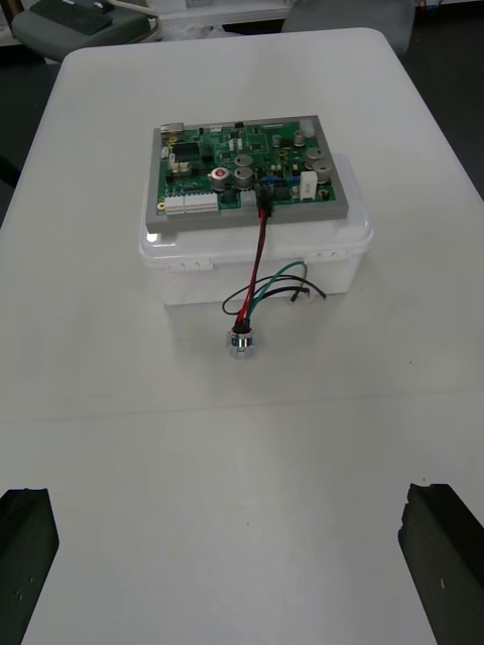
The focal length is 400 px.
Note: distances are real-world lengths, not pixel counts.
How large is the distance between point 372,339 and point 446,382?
0.091 metres

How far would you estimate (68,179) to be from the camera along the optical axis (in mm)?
652

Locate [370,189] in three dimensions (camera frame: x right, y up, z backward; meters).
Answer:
(0.205, 0.204, -0.612)

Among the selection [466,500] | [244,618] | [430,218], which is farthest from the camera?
[430,218]

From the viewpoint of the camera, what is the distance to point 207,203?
373 mm

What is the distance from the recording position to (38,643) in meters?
0.324

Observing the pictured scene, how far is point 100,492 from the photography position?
1.266ft

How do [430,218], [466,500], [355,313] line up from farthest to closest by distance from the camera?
[430,218] > [355,313] > [466,500]

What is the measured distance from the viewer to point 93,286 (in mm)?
527

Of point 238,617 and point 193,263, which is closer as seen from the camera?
point 238,617

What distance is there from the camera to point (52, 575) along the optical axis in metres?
0.349

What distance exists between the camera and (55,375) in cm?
45.7

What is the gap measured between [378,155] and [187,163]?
15.50 inches

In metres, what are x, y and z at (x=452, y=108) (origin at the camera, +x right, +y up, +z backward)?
(1.037, 1.035, -1.899)

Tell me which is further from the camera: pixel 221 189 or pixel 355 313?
pixel 355 313

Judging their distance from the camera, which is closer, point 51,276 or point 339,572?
point 339,572

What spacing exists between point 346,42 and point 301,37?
0.102m

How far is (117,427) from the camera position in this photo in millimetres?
421

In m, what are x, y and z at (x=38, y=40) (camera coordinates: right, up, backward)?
(-0.766, 1.077, -1.500)

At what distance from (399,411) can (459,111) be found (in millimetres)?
2047

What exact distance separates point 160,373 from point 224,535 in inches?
7.18

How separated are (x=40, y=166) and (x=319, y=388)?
59.7 cm

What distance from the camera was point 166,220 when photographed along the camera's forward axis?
37.4 centimetres
